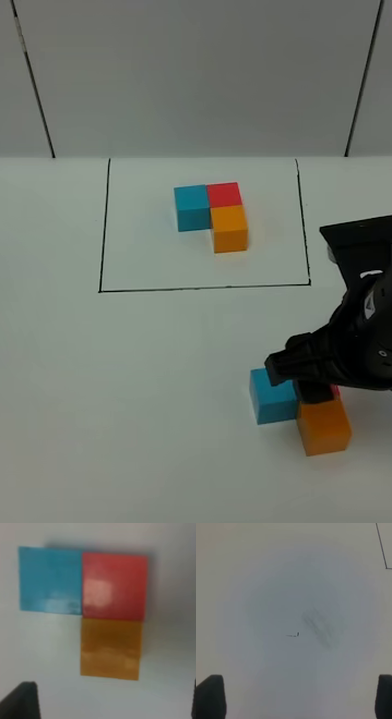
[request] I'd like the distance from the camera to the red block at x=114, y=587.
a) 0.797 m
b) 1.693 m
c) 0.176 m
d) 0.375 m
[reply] c
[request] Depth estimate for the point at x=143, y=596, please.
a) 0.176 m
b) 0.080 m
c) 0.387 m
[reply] a
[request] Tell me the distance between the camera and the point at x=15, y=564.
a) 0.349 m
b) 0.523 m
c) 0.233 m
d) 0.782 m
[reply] c
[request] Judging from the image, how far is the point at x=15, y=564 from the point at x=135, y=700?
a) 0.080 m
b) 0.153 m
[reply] b
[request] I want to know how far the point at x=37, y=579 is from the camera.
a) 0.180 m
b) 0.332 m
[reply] a
